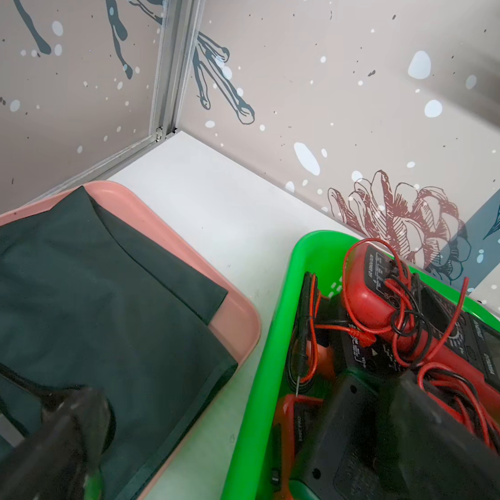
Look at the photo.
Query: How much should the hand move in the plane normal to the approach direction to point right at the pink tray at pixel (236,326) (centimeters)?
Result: 1.5 left and 14.8 down
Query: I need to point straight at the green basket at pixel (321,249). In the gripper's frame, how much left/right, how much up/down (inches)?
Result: 2.9 right and 3.0 down
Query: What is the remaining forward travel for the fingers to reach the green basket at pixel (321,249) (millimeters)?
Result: 212
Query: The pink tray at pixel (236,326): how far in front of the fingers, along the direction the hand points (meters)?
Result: 0.182
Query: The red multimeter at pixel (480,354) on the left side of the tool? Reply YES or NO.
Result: NO.
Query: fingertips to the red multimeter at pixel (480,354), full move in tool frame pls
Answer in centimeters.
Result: 19.7 right, 12.2 down and 12.3 forward
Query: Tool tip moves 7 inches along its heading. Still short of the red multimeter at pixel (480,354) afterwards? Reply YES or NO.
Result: NO.
